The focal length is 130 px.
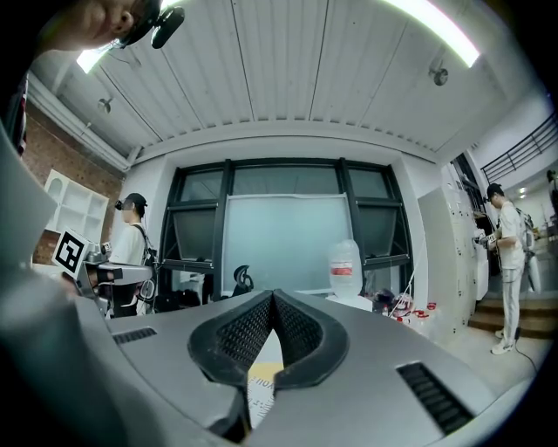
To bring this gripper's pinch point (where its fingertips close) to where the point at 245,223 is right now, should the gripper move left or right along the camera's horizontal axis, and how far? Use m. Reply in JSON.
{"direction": "left", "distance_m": 0.384}

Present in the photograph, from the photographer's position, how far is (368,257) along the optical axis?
158.6cm

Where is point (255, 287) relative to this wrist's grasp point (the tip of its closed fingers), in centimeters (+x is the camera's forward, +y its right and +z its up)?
(132.9, -24.7, -67.2)

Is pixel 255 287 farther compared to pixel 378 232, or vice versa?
pixel 378 232

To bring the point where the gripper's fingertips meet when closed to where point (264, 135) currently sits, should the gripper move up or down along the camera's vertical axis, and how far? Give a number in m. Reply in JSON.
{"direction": "up", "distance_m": 1.161}

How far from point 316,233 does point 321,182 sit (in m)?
0.768

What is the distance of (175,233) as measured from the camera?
1659mm

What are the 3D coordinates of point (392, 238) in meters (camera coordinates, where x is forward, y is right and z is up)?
(1.623, 1.751, -0.210)

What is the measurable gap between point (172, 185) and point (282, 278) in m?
2.085

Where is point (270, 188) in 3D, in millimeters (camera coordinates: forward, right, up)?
(1799, -89, 511)

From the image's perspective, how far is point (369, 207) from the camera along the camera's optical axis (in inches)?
62.44

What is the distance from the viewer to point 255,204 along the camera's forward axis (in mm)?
1661

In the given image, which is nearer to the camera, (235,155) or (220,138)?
(220,138)

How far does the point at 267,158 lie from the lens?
1781 mm

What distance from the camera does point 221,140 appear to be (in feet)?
4.835

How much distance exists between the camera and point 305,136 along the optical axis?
1.461 metres

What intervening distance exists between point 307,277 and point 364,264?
69.2 centimetres

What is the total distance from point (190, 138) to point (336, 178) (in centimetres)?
220.4

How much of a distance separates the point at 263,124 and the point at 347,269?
1842 mm

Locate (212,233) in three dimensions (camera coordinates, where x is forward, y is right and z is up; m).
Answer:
(1.646, -0.856, -0.114)

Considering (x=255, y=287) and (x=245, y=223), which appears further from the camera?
(x=245, y=223)

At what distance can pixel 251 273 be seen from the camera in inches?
57.94

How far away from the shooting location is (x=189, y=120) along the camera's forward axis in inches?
50.83

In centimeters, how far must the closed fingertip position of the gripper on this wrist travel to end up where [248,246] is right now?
149.0

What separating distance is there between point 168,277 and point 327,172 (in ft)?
9.091
